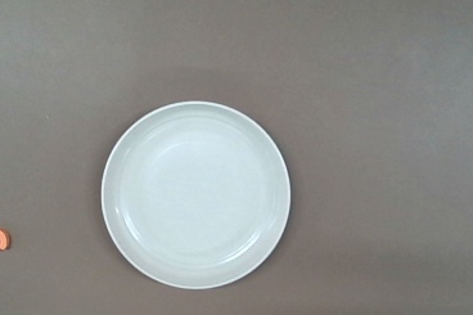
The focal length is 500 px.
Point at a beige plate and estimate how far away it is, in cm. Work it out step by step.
Position in the image: (197, 194)
Edge pixels: (100, 195), (291, 195)
Span in the image = 291 - 100 = 191 px
True span ≈ 20.0 cm
Distance from the camera = focal length * true span / span in the image = 500 * 20.0 / 191 = 52.4 cm
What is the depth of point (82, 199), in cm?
55.0
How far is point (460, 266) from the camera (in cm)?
55.3
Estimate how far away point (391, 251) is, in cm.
55.2
